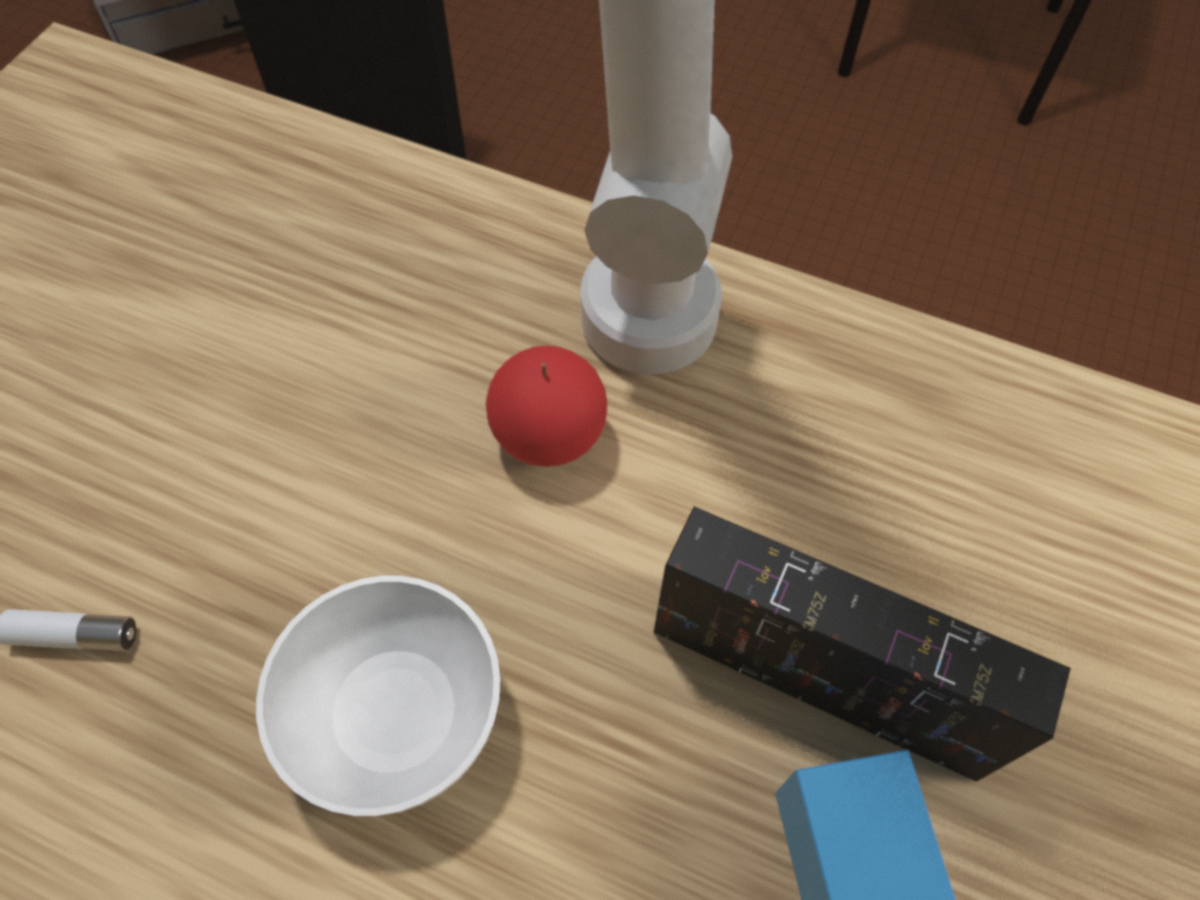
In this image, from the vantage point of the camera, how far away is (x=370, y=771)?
19.18 inches

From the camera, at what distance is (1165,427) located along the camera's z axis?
1.953ft

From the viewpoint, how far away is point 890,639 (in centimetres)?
43.0

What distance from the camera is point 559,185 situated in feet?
6.30

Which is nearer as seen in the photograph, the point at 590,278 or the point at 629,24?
the point at 629,24

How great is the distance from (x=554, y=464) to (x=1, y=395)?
0.34 metres

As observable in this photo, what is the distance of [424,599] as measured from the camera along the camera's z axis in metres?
0.50

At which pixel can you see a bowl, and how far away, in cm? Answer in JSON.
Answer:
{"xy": [378, 696], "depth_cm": 50.7}

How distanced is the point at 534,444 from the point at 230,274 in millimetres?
260

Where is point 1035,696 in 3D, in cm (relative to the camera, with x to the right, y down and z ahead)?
(18.5, 10.5, 41.8)

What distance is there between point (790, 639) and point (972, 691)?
80mm

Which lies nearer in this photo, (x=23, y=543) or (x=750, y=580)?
(x=750, y=580)

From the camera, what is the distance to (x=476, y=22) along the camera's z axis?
7.067 feet

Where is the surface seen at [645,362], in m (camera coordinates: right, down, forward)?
(0.028, -0.053, 0.595)

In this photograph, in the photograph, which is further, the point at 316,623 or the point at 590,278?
the point at 590,278

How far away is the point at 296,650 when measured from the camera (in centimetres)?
49.1

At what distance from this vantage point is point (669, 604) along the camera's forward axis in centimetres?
48.4

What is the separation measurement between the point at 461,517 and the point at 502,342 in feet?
0.41
